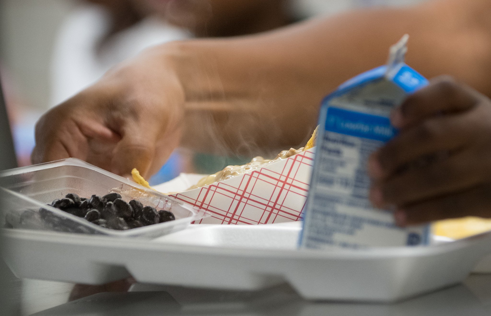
[INFO] the milk carton at pixel column 349, row 159_width: 63 mm
[INFO] distance camera to the milk carton at pixel column 349, row 159: 307 mm
[INFO] the milk carton at pixel column 349, row 159 estimated length: 104 mm
[INFO] the serving of black beans max extent: 90 mm
